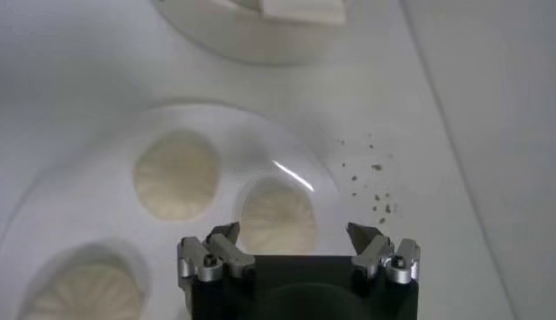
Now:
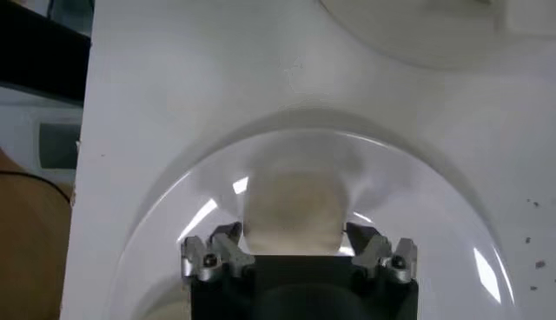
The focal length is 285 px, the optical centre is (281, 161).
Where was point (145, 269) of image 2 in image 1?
[40, 235]
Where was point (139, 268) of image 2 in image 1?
[32, 235]
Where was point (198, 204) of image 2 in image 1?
[92, 168]
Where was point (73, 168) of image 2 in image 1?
out of view
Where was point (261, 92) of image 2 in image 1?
[141, 78]
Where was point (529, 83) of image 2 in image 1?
[334, 61]
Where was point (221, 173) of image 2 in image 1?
[112, 138]
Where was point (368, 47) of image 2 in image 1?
[224, 42]
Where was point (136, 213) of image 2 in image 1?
[25, 192]
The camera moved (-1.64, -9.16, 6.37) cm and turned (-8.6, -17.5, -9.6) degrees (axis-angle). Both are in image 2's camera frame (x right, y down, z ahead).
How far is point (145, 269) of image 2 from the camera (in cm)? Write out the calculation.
Match in image 1: (40, 235)
Lens distortion: small
Corrected for the turn = (40, 235) rotated by (8.6, 17.5, 9.6) degrees = (160, 155)
Disparity in y = 155 - 269 = -114 px
Pixels from centre = 155 - 161 = -6 px
Depth = (focal length * move down - pixels from centre * move ahead) / disparity = (285 * (-9.16) - (-6) * 6.37) / (-114) = (-2610.6 - (-38.22)) / (-114) = -2572.38 / (-114) = 22.6 cm
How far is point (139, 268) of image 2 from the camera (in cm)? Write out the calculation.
Match in image 1: (32, 235)
Lens distortion: small
Corrected for the turn = (32, 235) rotated by (8.6, 17.5, 9.6) degrees = (155, 154)
Disparity in y = 154 - 268 = -114 px
Pixels from centre = 154 - 161 = -7 px
Depth = (focal length * move down - pixels from centre * move ahead) / disparity = (285 * (-9.16) - (-7) * 6.37) / (-114) = (-2610.6 - (-44.59)) / (-114) = -2566.01 / (-114) = 22.5 cm
